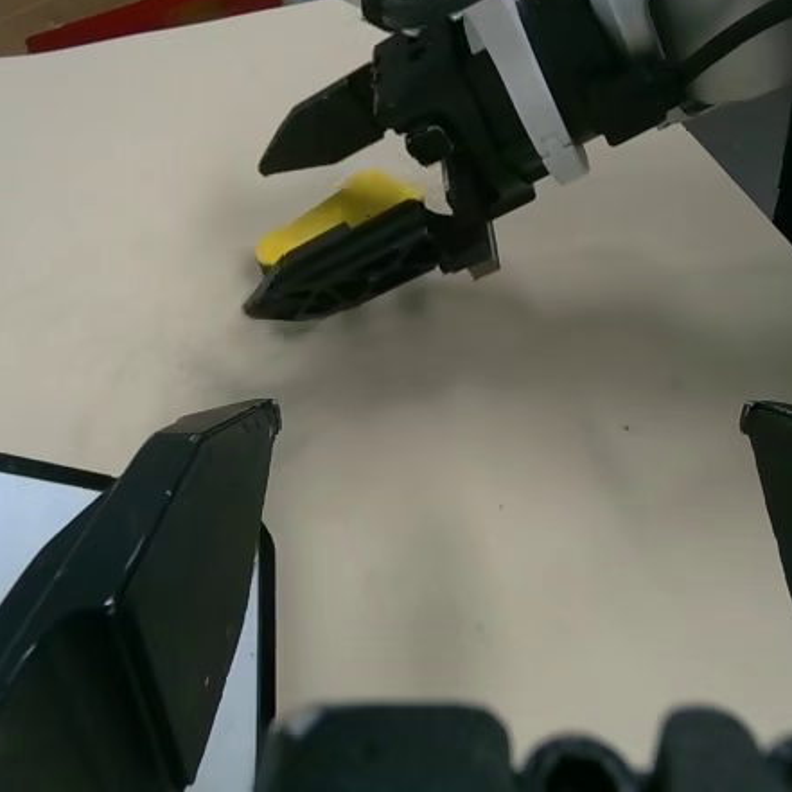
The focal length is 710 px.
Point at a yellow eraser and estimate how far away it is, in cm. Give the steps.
Pixel: (370, 191)
Edges: (257, 244), (400, 181)
Size in the image = √((400 - 257)² + (244 - 181)²) = 156 px
Actual size ≈ 6.1 cm
Distance = focal length × actual size / size in the image = 710 × 6.1 / 156 = 27.8 cm
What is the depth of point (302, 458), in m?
0.23
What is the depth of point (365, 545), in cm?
20.6
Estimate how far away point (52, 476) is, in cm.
16.3
